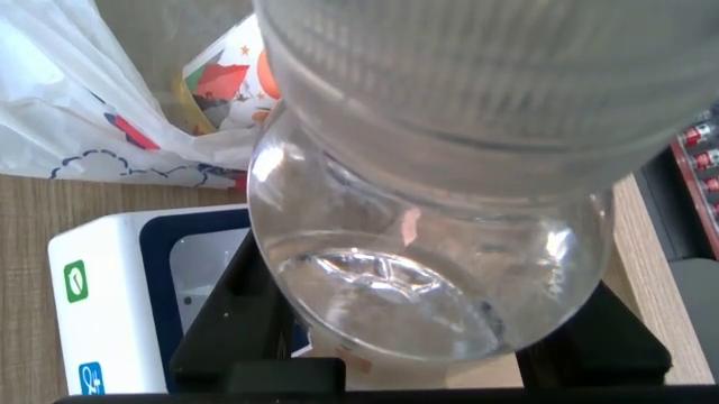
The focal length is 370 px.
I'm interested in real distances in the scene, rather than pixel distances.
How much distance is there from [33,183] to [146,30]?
0.134 meters

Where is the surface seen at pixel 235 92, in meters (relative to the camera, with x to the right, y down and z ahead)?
(-0.079, -0.068, 0.235)

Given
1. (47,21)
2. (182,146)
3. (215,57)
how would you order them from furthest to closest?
(215,57) > (182,146) > (47,21)

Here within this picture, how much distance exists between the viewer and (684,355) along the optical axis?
0.828 ft

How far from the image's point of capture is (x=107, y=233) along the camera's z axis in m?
0.151

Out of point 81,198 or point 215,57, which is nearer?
point 81,198

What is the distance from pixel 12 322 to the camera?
15.4 centimetres

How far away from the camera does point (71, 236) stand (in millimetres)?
159

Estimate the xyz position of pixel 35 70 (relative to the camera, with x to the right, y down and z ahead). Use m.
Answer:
(-0.128, -0.050, 0.144)

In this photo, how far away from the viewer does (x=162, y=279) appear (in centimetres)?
15.5

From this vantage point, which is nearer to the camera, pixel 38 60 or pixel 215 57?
pixel 38 60

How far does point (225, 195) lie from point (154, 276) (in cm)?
11.2

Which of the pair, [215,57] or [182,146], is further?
[215,57]

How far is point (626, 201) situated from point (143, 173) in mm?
338

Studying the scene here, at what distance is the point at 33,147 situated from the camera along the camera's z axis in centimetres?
15.8

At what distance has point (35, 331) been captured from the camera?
0.159 metres

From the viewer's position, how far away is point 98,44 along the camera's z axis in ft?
0.476

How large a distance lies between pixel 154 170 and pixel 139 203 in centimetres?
2.5

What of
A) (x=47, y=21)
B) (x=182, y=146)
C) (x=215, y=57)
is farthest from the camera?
(x=215, y=57)

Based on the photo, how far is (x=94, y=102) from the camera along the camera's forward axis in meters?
0.155

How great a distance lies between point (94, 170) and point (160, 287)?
2.83 inches

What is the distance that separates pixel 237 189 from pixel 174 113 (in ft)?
0.215

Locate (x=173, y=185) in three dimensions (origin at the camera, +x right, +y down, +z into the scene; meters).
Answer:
(-0.116, -0.008, 0.230)
